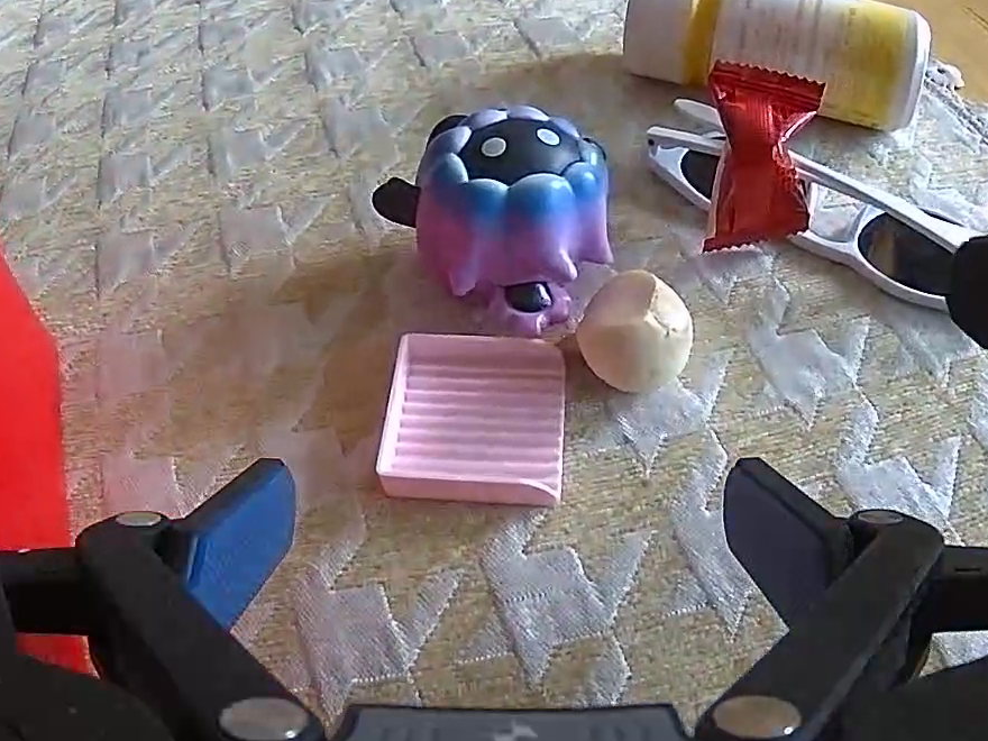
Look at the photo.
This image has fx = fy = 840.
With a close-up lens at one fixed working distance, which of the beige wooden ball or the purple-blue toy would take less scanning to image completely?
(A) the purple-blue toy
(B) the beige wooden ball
B
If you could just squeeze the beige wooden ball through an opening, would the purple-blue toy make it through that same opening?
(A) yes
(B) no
B
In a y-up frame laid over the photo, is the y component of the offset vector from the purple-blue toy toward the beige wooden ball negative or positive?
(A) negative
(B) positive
A
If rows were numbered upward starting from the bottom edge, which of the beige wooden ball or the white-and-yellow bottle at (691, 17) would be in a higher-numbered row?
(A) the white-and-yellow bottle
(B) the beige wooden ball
A
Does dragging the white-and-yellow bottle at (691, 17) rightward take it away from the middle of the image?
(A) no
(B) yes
B
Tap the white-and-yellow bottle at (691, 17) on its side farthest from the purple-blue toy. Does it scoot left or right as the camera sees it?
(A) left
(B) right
A
